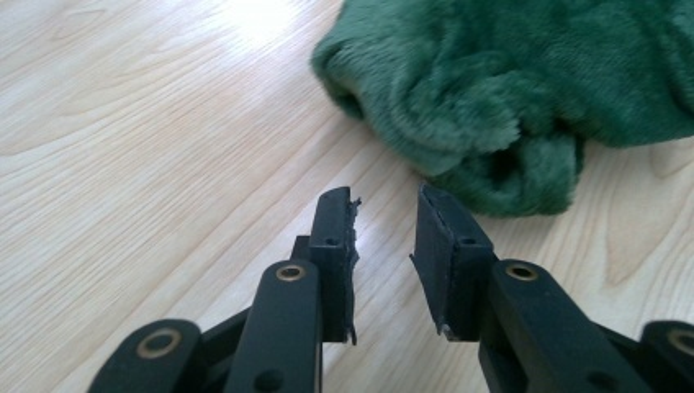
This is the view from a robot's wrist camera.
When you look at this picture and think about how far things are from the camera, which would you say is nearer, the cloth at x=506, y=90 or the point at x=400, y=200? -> The cloth at x=506, y=90
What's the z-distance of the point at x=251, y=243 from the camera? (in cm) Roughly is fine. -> Roughly 14 cm
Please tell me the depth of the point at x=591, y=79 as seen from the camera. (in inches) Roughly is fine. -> Roughly 5 in
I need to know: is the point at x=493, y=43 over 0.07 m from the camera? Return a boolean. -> True
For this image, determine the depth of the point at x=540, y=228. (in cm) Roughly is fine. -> Roughly 14 cm
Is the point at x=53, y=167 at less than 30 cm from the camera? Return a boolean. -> True
